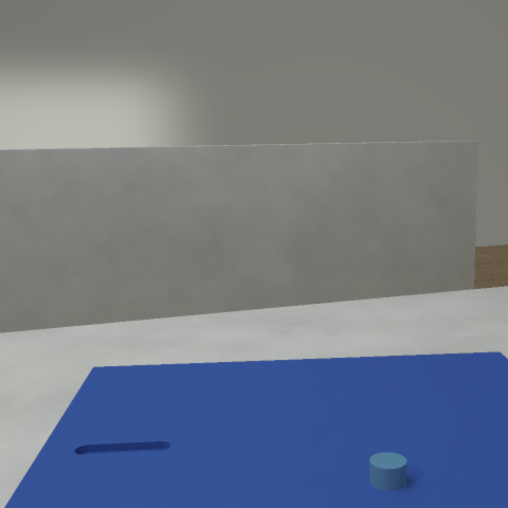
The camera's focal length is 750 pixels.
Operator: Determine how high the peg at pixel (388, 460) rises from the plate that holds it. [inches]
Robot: 0.3
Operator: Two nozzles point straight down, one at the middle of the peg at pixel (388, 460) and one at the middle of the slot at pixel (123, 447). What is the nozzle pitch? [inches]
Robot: 4.0
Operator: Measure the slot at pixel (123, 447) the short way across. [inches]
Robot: 0.3
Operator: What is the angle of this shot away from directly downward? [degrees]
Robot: 80
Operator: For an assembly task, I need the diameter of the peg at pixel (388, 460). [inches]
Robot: 0.5
